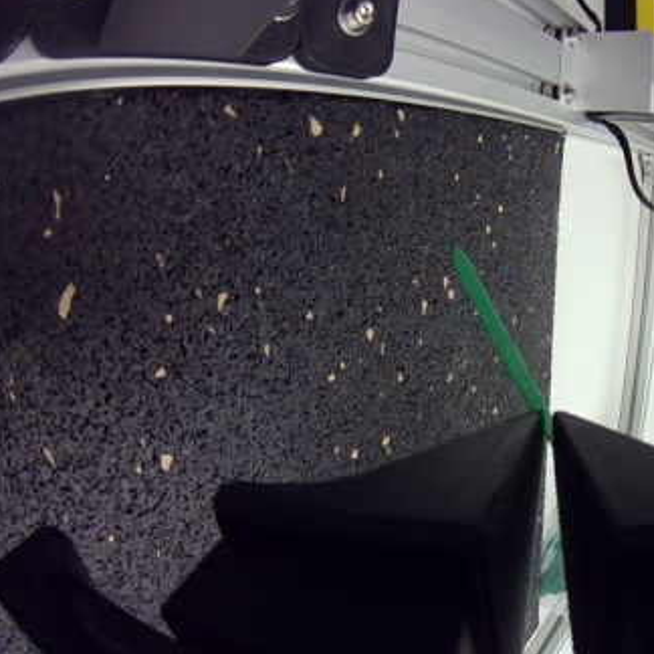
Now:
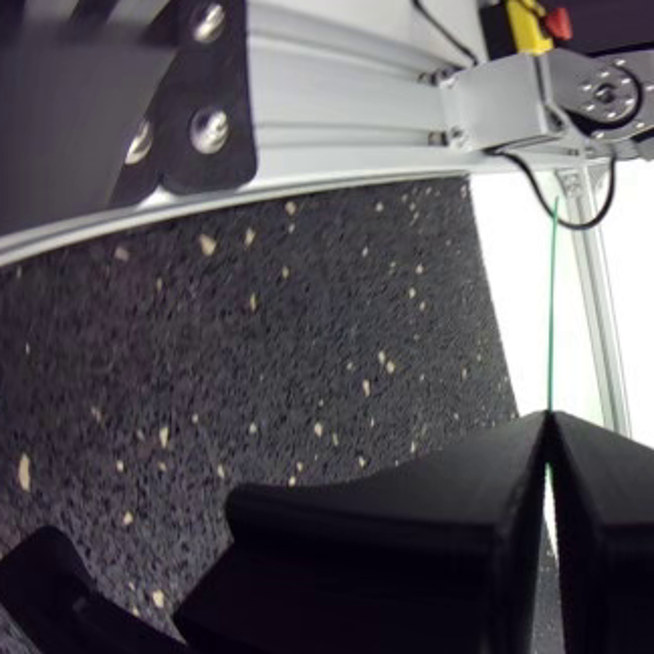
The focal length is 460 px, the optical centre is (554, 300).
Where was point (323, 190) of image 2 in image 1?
[435, 107]
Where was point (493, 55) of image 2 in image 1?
[609, 27]
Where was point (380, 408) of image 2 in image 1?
[431, 331]
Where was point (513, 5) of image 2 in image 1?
out of view
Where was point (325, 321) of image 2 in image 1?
[405, 232]
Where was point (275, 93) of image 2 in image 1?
[417, 1]
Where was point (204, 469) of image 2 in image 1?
[252, 343]
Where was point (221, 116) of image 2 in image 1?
[368, 6]
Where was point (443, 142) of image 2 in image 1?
[553, 94]
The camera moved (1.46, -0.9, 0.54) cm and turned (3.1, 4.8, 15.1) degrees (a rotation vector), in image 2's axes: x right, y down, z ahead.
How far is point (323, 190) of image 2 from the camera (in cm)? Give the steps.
Same point in image 1: (435, 107)
Lens distortion: too large to triangulate
Estimated depth ≈ 19.4 cm
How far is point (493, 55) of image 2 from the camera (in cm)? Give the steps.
Same point in image 1: (609, 27)
Lens distortion: too large to triangulate
Estimated depth ≈ 43.8 cm
